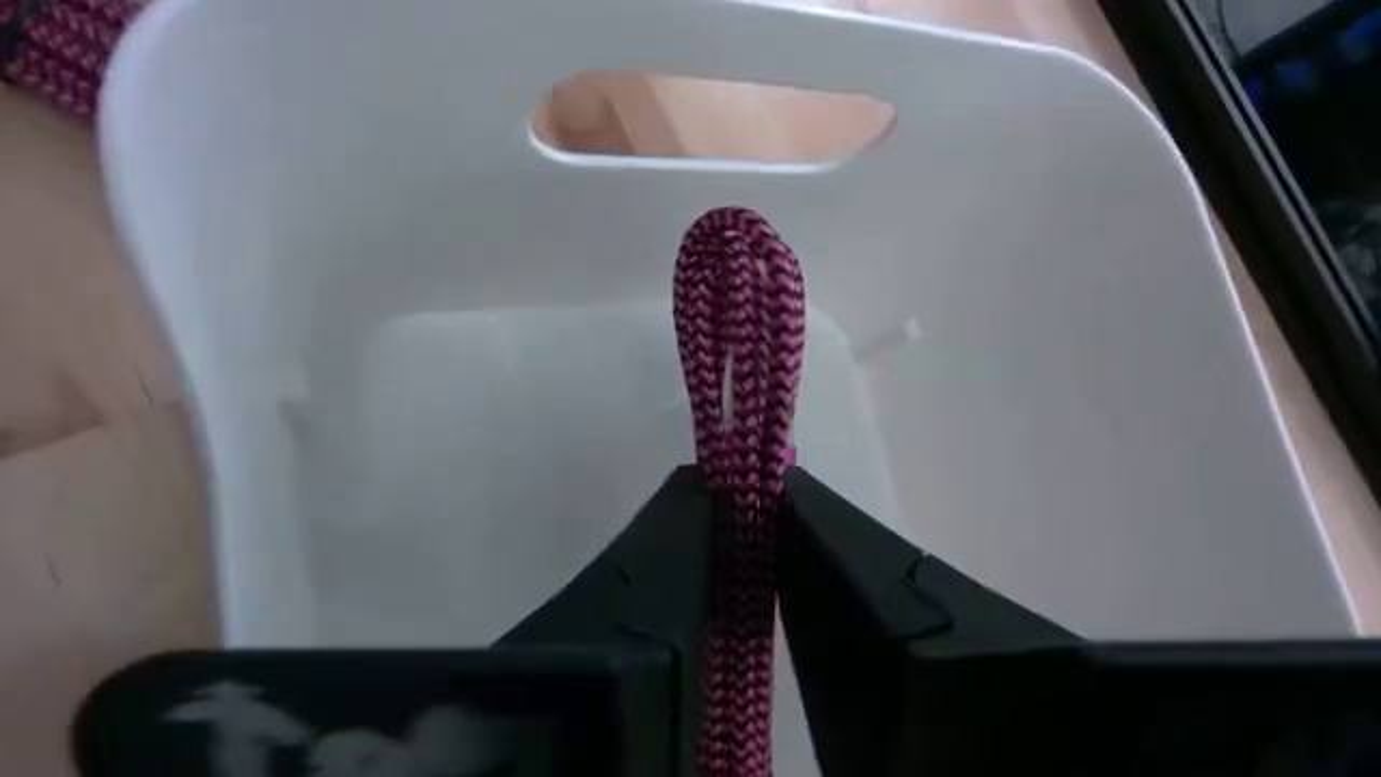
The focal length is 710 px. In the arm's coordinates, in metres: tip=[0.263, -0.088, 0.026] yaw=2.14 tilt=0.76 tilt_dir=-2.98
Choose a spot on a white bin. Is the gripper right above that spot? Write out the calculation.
White bin: at (404, 268)
Spot straight below the gripper: (672, 534)
Error right in the image ≈ -0.055 m
Error up in the image ≈ 0.038 m
Image right, in the arm's axes = (cos(yaw), sin(yaw)) = (cos(2.14), sin(2.14)) = (-0.539, 0.842)
Image up, in the arm's axes = (-sin(yaw), cos(yaw)) = (-0.842, -0.539)
Move = error right × image right + error up × image up = -0.055 × (-0.539, 0.842) + 0.038 × (-0.842, -0.539) = (-0.002, -0.067) m
Target = tip + move = (0.263, -0.088) + (-0.002, -0.067) = (0.261, -0.155) m
Length of the move = √((-0.002)² + (-0.067)²) = 0.067 m
Lined up (within 0.02 m)? 0.067 ≥ 0.02, so no
